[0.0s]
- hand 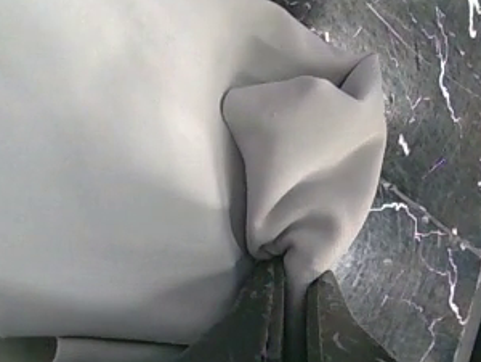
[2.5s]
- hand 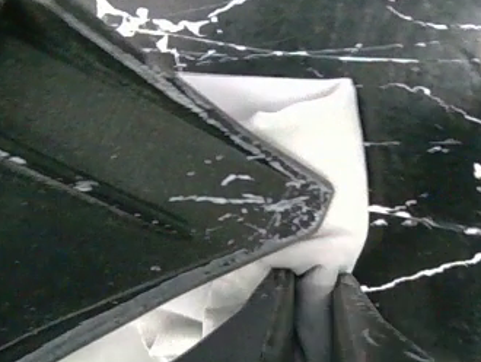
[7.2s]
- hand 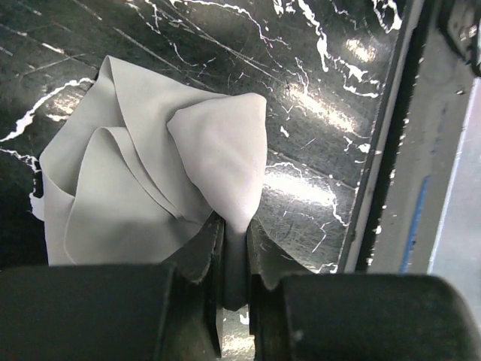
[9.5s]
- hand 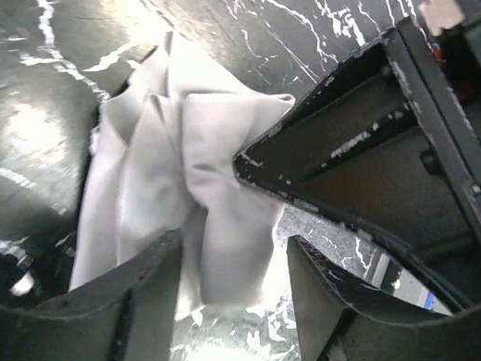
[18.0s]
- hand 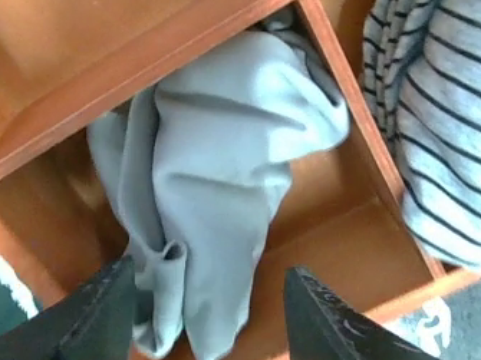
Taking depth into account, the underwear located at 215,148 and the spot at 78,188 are 6 cm apart.
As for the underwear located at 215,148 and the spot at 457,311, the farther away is the spot at 457,311.
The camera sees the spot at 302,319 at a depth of 12 cm.
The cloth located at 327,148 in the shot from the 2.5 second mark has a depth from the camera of 14 cm.
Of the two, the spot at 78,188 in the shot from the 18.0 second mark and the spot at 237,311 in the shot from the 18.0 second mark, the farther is the spot at 78,188 in the shot from the 18.0 second mark.
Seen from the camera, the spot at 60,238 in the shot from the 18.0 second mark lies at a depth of 15 cm.
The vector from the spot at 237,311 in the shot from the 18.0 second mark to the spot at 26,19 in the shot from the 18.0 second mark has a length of 9 cm.
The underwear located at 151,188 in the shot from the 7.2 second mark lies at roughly 13 cm from the camera.
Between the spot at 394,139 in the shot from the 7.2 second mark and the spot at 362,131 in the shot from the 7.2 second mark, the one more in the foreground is the spot at 362,131 in the shot from the 7.2 second mark.
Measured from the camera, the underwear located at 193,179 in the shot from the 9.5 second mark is 15 cm away.
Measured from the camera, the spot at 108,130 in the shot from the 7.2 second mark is 11 cm away.
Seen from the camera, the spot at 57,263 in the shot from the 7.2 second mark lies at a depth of 11 cm.
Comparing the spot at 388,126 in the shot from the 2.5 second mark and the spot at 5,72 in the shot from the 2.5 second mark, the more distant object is the spot at 388,126 in the shot from the 2.5 second mark.
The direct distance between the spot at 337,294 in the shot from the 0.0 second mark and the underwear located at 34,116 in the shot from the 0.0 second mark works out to 7 cm.
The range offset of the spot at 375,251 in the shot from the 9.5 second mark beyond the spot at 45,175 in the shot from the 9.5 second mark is 13 cm.
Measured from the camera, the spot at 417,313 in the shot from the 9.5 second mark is 7 cm away.
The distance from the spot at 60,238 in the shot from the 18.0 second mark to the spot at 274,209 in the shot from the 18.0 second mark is 6 cm.
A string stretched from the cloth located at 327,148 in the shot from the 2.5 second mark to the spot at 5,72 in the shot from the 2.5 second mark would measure 7 cm.
